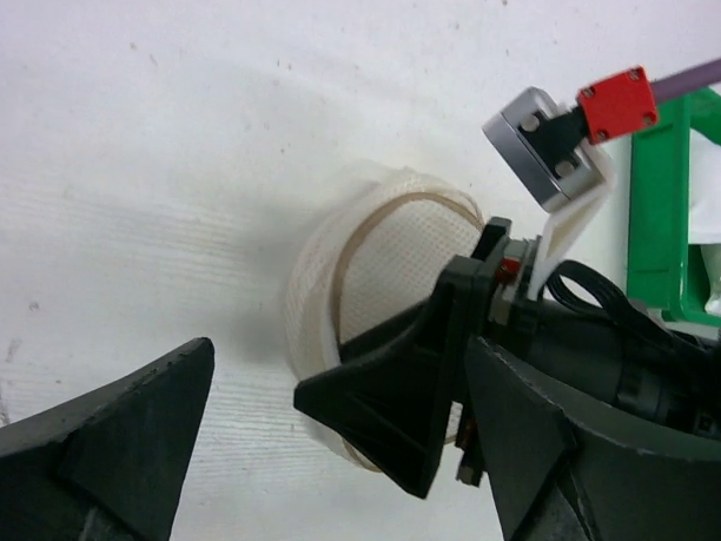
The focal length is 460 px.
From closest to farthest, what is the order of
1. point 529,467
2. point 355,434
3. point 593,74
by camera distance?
point 529,467 → point 355,434 → point 593,74

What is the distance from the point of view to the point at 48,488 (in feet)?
0.23

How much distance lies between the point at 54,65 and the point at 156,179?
0.07 meters

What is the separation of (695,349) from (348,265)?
0.17 meters

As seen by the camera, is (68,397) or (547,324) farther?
(68,397)

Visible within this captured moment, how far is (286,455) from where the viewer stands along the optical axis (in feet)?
0.95

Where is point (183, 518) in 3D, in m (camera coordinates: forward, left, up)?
(0.259, 0.100, -0.140)

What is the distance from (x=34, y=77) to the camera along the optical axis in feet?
0.79

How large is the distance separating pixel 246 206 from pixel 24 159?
0.12 m

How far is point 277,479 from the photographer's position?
0.938ft

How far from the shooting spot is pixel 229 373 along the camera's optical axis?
277 mm

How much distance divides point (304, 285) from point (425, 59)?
21.0 cm

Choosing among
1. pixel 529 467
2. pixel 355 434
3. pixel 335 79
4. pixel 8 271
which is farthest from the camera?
pixel 335 79

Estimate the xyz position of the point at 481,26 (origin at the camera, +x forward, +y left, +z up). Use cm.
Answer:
(39.7, -10.6, 21.4)

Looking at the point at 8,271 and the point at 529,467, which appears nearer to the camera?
the point at 529,467

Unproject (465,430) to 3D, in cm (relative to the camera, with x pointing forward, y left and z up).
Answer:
(19.1, -4.4, -6.7)

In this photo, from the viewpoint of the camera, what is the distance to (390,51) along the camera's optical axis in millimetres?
349

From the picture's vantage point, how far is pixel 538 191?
0.515ft

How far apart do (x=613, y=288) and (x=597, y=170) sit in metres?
0.05

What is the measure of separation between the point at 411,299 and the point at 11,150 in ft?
0.74

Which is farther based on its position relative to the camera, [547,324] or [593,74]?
[593,74]

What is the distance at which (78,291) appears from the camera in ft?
0.80

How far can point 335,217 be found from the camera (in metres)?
0.32
